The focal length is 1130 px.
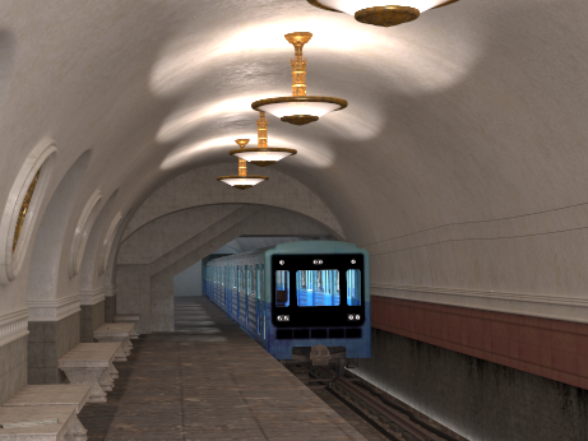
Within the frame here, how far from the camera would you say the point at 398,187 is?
1848 centimetres

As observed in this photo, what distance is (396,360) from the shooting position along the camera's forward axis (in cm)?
2212

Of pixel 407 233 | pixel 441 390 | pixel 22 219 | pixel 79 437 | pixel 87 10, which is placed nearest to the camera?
pixel 87 10

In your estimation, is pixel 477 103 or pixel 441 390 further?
pixel 441 390

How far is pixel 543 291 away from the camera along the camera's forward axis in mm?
12993

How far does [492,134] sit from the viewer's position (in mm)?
12604

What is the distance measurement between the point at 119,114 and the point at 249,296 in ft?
53.3

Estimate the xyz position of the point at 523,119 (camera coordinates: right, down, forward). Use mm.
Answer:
(2295, -1017, 11462)

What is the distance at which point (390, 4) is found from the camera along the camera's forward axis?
22.3 ft

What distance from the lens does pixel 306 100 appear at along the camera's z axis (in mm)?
11318

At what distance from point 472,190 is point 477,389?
3208 millimetres

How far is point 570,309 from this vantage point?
1213 centimetres

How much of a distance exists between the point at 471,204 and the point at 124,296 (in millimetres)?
14019

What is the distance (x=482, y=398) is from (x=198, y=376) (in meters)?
4.05

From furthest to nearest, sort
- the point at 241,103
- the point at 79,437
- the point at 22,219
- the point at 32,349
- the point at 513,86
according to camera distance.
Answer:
1. the point at 241,103
2. the point at 32,349
3. the point at 513,86
4. the point at 79,437
5. the point at 22,219

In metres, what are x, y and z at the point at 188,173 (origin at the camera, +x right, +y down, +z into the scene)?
(-2.45, -1.07, 26.00)

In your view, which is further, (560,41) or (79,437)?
(79,437)

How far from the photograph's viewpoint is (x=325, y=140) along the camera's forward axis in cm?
1940

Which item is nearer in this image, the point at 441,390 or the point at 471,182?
the point at 471,182

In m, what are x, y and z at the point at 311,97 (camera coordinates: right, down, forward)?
(0.18, -1.23, 11.32)

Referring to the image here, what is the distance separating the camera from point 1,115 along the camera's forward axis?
6917 millimetres

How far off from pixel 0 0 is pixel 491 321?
1080 centimetres

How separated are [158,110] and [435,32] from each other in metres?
4.32
